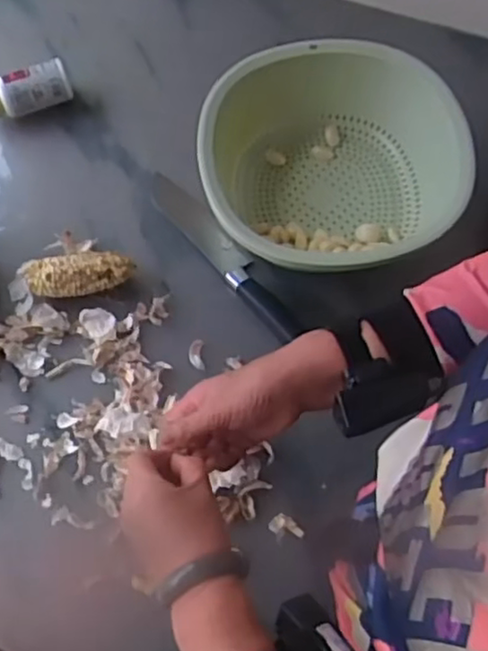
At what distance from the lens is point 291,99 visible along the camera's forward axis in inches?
31.89

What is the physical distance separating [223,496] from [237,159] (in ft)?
1.372

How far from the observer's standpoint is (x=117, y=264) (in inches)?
28.67

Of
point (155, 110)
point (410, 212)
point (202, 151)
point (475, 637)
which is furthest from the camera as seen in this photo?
point (155, 110)

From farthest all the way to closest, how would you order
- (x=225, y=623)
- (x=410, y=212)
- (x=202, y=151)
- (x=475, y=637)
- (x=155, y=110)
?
1. (x=155, y=110)
2. (x=410, y=212)
3. (x=202, y=151)
4. (x=225, y=623)
5. (x=475, y=637)

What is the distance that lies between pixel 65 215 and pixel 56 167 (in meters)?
0.075

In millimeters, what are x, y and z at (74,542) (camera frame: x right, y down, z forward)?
(-170, 217, 637)

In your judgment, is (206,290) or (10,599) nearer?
(10,599)

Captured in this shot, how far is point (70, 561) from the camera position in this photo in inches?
25.16

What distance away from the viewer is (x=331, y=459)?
0.678m

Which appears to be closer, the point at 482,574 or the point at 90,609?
the point at 482,574

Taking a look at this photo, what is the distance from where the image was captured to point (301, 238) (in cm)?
77.4

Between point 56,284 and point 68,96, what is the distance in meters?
0.280

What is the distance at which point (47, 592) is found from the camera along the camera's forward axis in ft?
2.084

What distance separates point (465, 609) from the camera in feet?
0.875

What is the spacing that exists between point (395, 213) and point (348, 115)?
0.143 m

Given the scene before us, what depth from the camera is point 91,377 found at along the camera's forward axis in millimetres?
711

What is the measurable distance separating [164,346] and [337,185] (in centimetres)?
29.5

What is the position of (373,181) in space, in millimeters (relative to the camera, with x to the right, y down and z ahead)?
(157, -175, 823)

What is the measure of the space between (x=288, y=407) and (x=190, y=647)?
197mm

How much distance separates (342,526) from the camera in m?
0.656

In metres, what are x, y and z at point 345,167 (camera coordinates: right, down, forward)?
(0.124, -0.194, 0.830)
